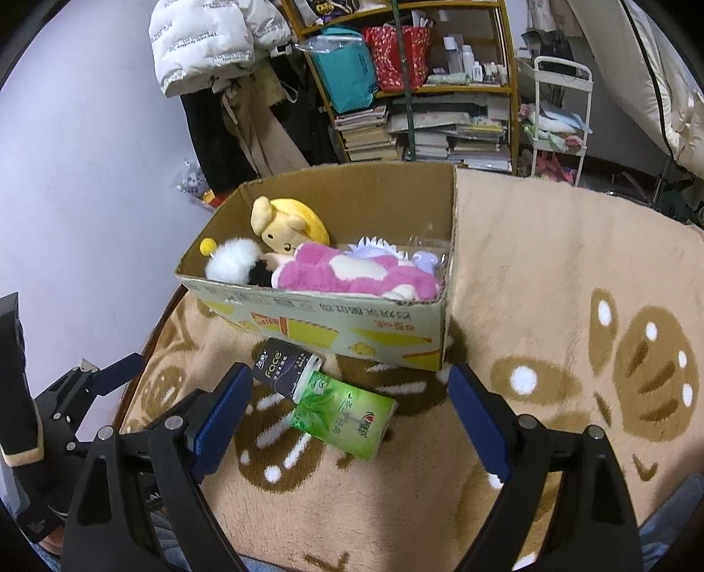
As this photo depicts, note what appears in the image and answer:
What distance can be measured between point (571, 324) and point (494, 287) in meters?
0.09

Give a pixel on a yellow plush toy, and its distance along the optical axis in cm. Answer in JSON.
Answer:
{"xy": [286, 225], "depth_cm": 24.6}

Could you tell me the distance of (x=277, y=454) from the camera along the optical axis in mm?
215

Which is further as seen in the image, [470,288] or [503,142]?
[503,142]

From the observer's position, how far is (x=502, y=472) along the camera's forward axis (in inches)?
2.22

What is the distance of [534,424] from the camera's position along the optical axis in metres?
0.06

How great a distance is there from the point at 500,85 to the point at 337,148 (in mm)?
679

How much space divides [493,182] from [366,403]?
0.35 metres

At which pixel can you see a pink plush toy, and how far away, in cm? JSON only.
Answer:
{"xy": [352, 273], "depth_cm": 18.8}

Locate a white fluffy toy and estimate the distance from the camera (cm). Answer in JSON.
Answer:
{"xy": [231, 264], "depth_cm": 20.7}

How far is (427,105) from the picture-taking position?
31.08 inches

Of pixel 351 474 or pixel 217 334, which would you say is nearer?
pixel 351 474

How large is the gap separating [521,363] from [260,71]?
3.658 ft

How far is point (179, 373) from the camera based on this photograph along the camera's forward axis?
317 mm

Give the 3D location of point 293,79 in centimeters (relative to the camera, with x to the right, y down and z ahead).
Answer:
(-23.2, -85.6, 82.8)

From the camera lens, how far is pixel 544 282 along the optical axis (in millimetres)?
230

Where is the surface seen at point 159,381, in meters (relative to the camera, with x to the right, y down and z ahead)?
(-0.283, 0.133, 0.313)

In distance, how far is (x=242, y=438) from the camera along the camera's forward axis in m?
0.23

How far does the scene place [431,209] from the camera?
246 millimetres

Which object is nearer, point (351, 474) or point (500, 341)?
point (351, 474)
